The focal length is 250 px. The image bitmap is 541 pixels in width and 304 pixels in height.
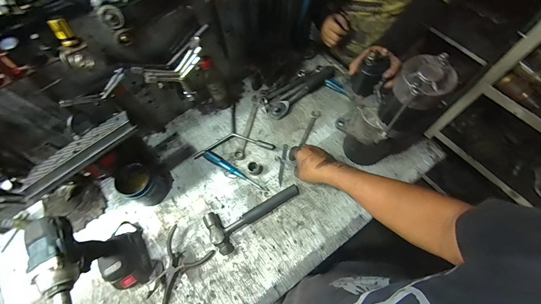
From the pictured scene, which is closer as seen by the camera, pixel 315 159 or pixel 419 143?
pixel 315 159

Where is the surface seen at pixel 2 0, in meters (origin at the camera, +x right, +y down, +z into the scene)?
(-0.380, -0.216, 0.348)

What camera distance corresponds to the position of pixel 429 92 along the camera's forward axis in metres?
0.367

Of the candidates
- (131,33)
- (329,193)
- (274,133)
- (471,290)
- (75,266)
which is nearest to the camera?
(471,290)

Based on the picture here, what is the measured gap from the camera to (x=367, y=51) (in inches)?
18.73

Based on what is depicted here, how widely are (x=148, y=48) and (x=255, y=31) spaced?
282 millimetres

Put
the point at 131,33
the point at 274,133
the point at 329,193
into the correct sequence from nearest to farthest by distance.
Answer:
the point at 131,33
the point at 329,193
the point at 274,133

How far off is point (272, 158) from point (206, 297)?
376 mm

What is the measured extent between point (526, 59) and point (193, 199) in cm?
115.5

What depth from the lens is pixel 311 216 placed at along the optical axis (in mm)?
628

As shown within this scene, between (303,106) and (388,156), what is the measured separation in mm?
285

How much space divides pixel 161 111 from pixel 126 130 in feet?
0.875

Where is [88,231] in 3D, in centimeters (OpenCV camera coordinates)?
(-47.5, 20.7, 64.1)

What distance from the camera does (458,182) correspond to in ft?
4.503

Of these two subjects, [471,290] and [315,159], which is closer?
[471,290]

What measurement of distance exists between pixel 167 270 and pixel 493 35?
1439 millimetres

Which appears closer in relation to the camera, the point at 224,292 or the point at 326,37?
the point at 224,292

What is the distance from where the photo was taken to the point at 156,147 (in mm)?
729

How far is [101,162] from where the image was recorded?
58.1 cm

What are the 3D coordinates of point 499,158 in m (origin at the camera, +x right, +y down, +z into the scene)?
(1.052, 0.028, 1.127)

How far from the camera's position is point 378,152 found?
58.7 cm

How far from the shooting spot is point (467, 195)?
4.500ft

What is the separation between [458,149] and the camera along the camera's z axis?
1.190 m
